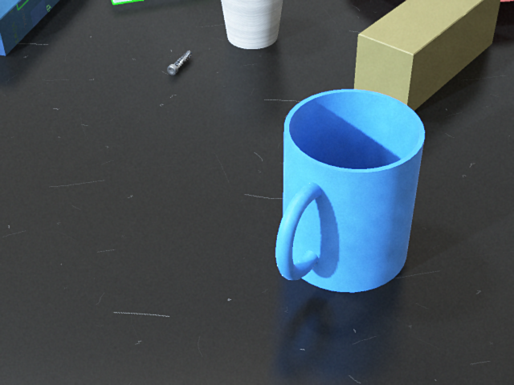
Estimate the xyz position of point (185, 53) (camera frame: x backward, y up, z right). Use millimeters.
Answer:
(-761, 127, -65)

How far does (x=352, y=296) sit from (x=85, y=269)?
0.589ft

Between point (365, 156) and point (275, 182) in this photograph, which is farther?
point (275, 182)

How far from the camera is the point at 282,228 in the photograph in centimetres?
48.6

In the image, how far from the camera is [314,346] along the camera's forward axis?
1.683 ft

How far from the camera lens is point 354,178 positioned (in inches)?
19.04

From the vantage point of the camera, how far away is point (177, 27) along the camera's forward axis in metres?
0.811

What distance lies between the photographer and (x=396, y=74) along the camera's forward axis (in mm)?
674

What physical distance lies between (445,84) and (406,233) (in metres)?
0.235

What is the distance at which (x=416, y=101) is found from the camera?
2.281 feet

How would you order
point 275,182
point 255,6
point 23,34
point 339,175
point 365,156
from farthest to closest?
1. point 23,34
2. point 255,6
3. point 275,182
4. point 365,156
5. point 339,175

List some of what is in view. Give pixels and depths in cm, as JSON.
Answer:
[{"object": "mug", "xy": [348, 203], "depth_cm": 49.7}]

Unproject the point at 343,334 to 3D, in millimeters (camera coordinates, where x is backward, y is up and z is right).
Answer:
(-520, -88, 54)

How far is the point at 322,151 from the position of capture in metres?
0.572

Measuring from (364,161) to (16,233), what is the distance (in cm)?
25.0

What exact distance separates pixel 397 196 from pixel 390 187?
0.012 metres

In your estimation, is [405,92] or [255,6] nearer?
[405,92]

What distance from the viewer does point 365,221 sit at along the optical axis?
0.506 m
